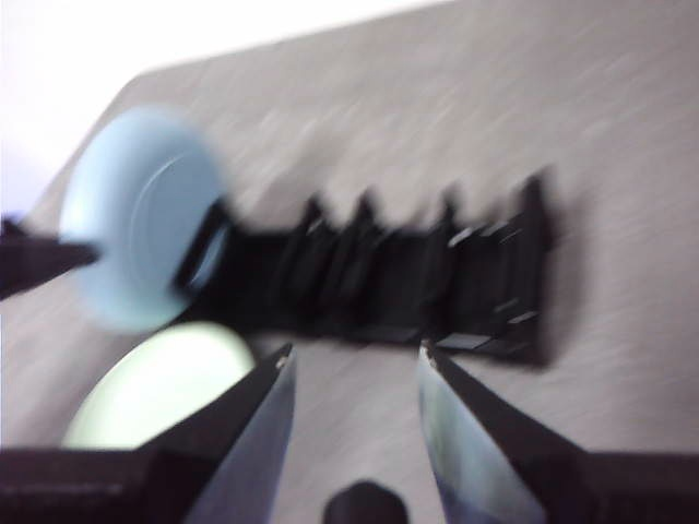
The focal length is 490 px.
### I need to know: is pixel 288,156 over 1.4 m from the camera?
No

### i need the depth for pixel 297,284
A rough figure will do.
43 cm

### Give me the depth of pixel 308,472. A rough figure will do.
37 cm

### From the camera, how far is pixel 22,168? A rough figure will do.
119 cm

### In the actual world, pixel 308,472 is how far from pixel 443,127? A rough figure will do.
36 cm

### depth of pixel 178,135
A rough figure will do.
42 cm

